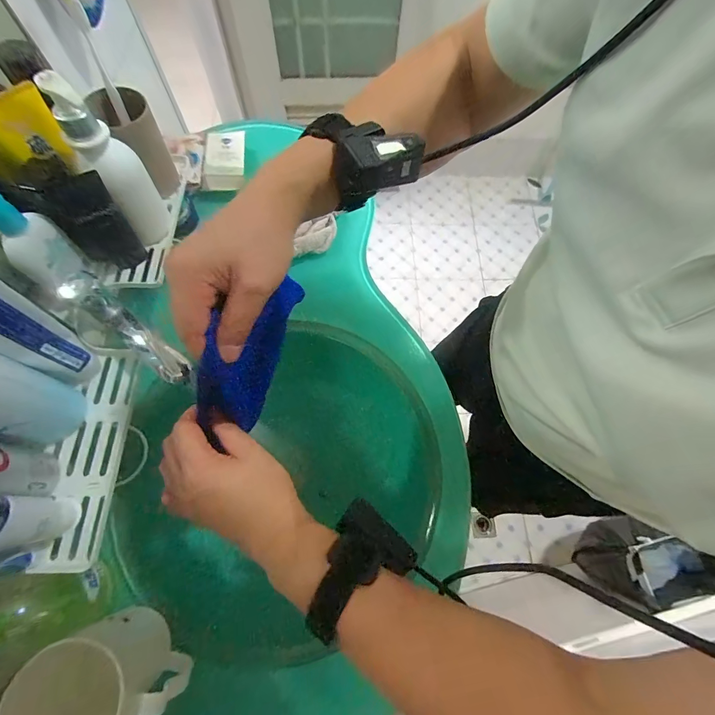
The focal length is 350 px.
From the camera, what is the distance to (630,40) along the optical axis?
17.4cm

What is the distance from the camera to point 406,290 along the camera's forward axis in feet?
5.229

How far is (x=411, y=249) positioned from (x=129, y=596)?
60.66 inches

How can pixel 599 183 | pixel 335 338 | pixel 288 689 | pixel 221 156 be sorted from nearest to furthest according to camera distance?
pixel 599 183, pixel 288 689, pixel 335 338, pixel 221 156

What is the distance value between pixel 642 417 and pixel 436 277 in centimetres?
147.3

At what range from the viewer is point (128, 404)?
36.8 centimetres

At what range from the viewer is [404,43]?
3.809 ft

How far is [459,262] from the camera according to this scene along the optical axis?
1.654m

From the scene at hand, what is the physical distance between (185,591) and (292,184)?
0.449 metres

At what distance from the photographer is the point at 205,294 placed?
0.735 feet

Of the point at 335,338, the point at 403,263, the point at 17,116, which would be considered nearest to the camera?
the point at 17,116

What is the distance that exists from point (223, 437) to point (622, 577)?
1008 mm

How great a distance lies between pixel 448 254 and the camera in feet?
5.396

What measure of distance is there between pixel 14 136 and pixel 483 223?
67.94 inches

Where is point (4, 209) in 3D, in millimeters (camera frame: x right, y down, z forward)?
(-311, -131, 308)

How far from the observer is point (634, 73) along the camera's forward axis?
0.570 feet

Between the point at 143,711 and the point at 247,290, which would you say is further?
the point at 143,711

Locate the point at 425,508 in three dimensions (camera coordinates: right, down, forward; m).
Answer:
(0.088, 0.196, 0.454)

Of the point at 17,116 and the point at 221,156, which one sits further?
the point at 221,156

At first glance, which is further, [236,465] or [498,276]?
[498,276]

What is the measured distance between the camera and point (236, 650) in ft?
1.242

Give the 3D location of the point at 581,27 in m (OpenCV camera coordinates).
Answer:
(0.132, -0.195, 0.205)

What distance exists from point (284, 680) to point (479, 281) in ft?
5.227
